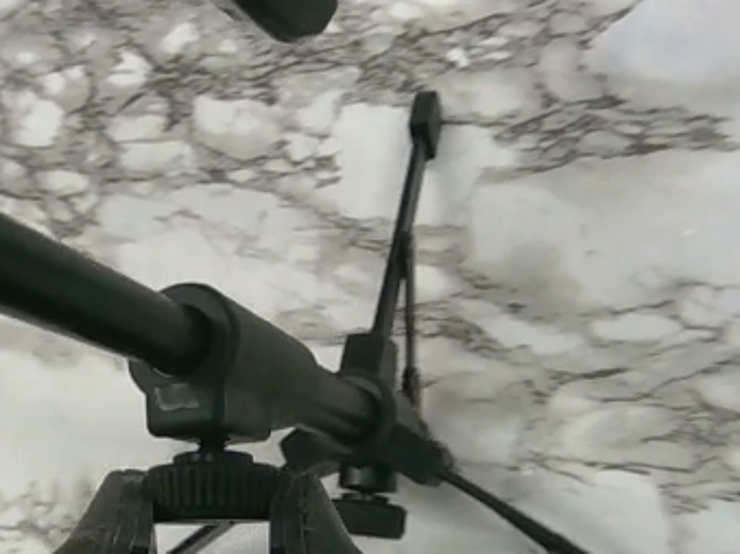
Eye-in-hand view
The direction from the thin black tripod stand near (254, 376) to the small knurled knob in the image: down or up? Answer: Down
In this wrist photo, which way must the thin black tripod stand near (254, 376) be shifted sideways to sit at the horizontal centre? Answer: Right
